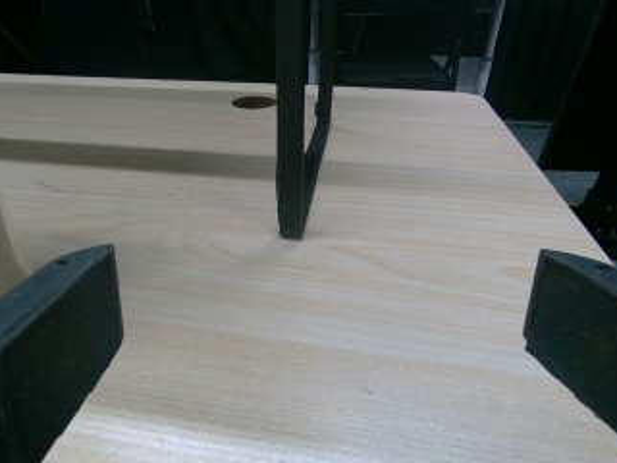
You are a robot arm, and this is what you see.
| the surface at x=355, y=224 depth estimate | 28.6 centimetres |
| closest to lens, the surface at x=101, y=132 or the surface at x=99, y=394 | the surface at x=99, y=394 |
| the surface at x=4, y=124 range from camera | 42.4 centimetres |
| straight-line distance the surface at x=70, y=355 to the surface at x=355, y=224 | 22.7 centimetres |
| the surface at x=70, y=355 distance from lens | 7.4 centimetres |
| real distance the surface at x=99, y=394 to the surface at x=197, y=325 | 5.2 centimetres |
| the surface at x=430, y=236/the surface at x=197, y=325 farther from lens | the surface at x=430, y=236 |
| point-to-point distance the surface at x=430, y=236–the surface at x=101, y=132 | 33.6 centimetres |
